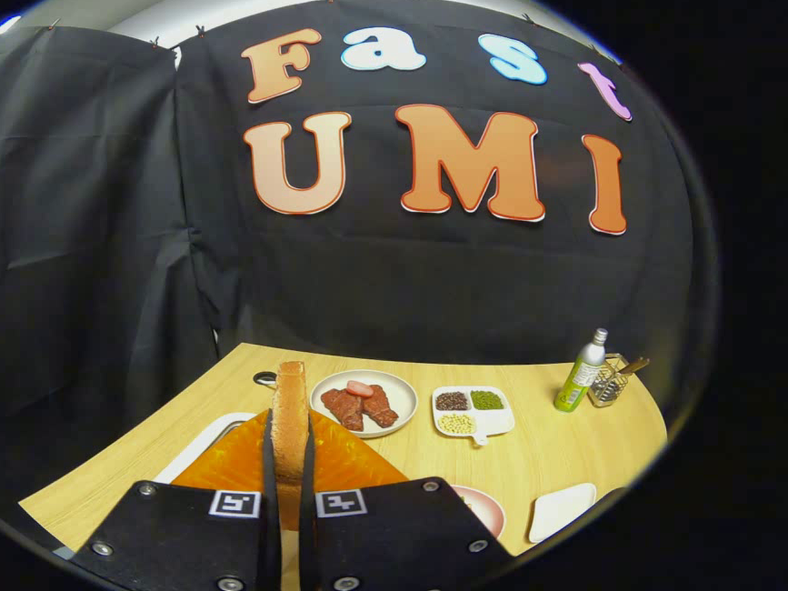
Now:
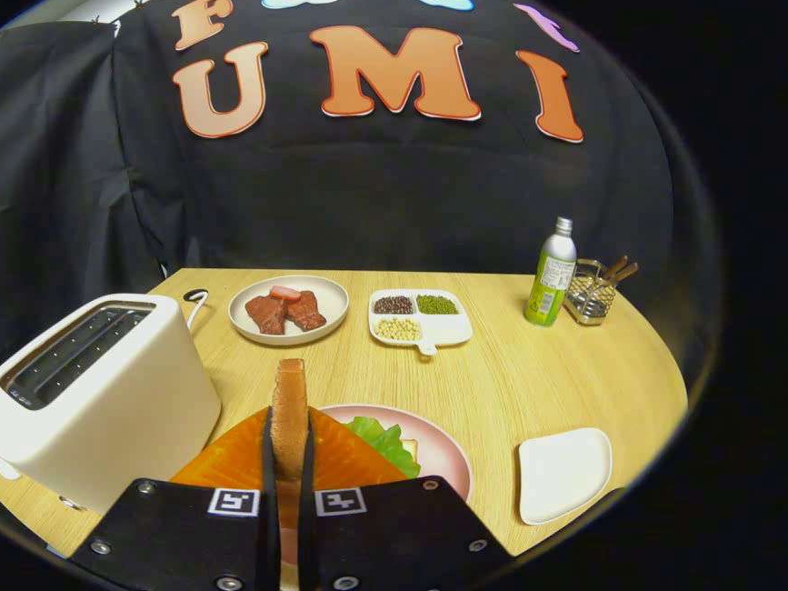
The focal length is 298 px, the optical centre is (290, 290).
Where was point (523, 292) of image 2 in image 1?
[554, 382]
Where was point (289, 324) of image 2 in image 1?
[366, 419]
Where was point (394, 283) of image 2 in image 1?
[450, 378]
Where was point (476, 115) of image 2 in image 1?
[540, 216]
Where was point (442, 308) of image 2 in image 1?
[491, 403]
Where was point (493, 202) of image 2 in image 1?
[540, 299]
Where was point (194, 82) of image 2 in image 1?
[267, 146]
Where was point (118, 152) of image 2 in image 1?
[180, 208]
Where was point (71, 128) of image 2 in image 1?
[132, 175]
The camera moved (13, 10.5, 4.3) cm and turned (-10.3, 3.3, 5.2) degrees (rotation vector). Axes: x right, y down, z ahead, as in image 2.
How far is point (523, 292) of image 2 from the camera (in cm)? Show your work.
Same point in image 1: (554, 382)
Lens distortion: too large to triangulate
Depth ≈ 50.0 cm
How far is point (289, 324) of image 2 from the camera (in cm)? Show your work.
Same point in image 1: (366, 419)
Lens distortion: too large to triangulate
Depth ≈ 49.1 cm
